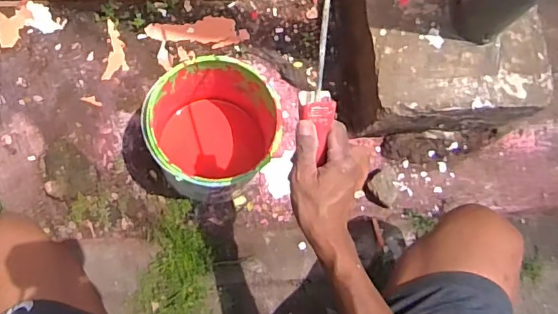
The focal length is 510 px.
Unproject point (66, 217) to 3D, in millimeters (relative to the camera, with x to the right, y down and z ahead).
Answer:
(-349, 99, 808)

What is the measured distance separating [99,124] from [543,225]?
0.759 metres

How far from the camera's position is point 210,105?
2.864 feet

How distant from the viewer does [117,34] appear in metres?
0.893

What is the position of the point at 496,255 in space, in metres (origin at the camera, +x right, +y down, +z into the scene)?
(0.239, 0.109, 0.623)

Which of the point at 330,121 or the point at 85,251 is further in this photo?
the point at 85,251

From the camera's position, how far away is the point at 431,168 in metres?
0.919

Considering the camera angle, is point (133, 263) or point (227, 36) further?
point (227, 36)

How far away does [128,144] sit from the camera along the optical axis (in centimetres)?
85.8

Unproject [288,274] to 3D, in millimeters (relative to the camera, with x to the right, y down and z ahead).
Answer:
(10, 185, 832)

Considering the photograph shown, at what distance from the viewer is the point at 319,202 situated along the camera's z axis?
0.502m

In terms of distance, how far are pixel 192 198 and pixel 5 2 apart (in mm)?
510

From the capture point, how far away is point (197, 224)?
0.812 m

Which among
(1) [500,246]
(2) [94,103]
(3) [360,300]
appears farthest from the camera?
(2) [94,103]

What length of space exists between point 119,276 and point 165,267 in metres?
0.075

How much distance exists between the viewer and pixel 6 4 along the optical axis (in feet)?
2.881

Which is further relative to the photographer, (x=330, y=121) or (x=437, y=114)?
(x=437, y=114)

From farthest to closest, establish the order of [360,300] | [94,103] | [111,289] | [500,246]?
1. [94,103]
2. [111,289]
3. [500,246]
4. [360,300]

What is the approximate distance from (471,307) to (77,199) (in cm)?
58.0

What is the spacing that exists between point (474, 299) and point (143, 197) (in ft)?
1.638

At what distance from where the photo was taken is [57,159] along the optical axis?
2.585 feet

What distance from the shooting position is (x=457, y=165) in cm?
92.7

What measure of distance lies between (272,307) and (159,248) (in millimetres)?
198
